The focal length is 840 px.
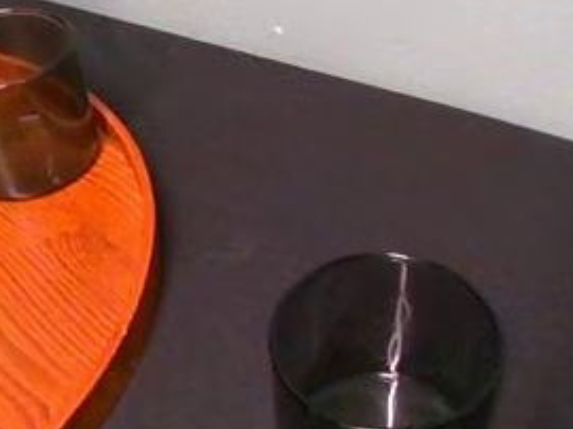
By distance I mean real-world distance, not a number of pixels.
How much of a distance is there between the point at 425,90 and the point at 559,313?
0.160 meters

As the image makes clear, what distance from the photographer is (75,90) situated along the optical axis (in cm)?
36.2

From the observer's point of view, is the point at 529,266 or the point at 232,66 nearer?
the point at 529,266

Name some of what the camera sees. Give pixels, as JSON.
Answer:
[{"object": "glass", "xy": [385, 391]}]

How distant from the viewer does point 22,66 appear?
0.385 m

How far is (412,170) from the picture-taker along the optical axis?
1.252 ft

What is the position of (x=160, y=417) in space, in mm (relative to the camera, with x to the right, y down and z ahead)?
(-43, 69, 285)

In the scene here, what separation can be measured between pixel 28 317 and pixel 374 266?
14.1cm

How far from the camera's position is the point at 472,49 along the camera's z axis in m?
0.404

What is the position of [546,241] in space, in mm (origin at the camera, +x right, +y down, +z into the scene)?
(108, 11, 343)

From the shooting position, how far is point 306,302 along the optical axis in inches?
10.04

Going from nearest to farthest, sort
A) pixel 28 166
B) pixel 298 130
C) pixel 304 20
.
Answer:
pixel 28 166 < pixel 298 130 < pixel 304 20

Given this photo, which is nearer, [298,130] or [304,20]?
[298,130]

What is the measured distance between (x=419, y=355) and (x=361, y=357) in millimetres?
19

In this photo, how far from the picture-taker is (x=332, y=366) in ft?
0.919

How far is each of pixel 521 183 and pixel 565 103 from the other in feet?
0.176

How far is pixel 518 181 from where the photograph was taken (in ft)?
1.223

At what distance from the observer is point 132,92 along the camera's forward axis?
447mm
